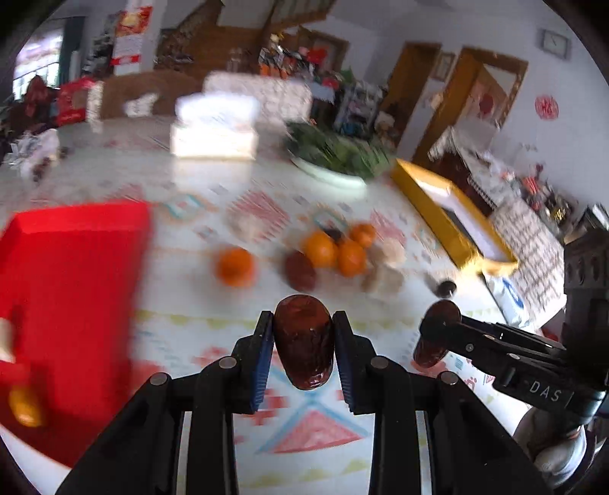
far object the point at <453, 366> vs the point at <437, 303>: the point at <453, 366>
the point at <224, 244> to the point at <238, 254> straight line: 5.2 centimetres
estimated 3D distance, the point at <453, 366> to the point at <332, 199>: 28.0 centimetres
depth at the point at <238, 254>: 18.3 centimetres
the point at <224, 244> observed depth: 22.6 centimetres
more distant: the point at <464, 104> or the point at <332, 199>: the point at <464, 104>
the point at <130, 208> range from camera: 18.2 centimetres
